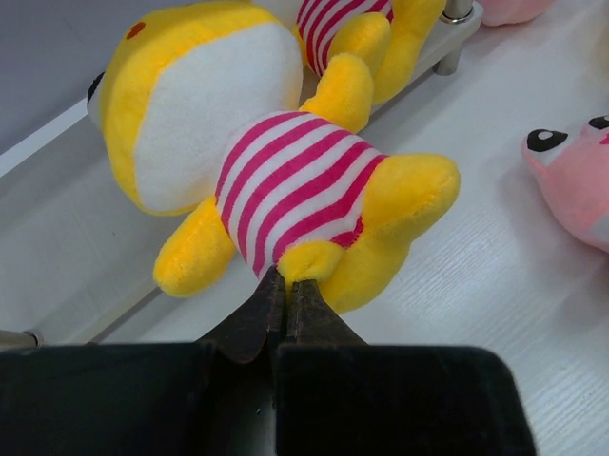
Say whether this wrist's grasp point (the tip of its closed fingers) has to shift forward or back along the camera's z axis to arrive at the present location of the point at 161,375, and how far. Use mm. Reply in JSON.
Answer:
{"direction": "back", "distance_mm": 118}

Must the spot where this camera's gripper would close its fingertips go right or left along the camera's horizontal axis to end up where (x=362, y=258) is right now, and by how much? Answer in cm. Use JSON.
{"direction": "right", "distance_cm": 2.7}

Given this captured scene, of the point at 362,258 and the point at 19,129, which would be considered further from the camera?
the point at 19,129

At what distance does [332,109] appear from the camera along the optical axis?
6.77 inches

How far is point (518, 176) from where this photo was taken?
1.089 feet

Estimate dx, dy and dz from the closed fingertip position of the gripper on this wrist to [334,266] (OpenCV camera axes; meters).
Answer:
(0.016, -0.004, -0.012)

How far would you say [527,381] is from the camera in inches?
10.75

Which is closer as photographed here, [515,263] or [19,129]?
[515,263]

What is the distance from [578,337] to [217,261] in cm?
27.5

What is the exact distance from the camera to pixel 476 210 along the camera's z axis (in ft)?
1.074

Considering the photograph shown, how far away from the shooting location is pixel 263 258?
0.476 ft

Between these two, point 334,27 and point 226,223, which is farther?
point 334,27

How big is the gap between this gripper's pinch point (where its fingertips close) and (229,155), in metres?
0.060

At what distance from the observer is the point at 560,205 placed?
0.269 m

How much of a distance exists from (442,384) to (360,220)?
113mm

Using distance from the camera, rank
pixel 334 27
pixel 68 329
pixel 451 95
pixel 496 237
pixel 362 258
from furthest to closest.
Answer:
pixel 451 95
pixel 496 237
pixel 68 329
pixel 334 27
pixel 362 258

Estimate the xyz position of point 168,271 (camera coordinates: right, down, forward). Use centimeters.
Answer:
(-6.1, 1.7, 16.3)

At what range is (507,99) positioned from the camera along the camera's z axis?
362 mm

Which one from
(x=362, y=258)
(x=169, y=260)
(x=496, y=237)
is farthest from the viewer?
(x=496, y=237)

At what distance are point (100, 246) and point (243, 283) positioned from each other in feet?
0.406

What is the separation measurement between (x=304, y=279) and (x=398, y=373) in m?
0.094

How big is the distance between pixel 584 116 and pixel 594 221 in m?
0.152

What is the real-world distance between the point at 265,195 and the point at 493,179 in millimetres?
267

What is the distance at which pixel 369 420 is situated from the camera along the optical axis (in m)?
0.029

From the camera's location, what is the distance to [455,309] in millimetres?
301

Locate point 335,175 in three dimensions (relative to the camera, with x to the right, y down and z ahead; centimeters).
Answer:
(1.1, -2.2, 14.3)

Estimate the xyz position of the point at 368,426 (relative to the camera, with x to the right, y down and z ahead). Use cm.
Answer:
(0.5, 1.5, 2.9)
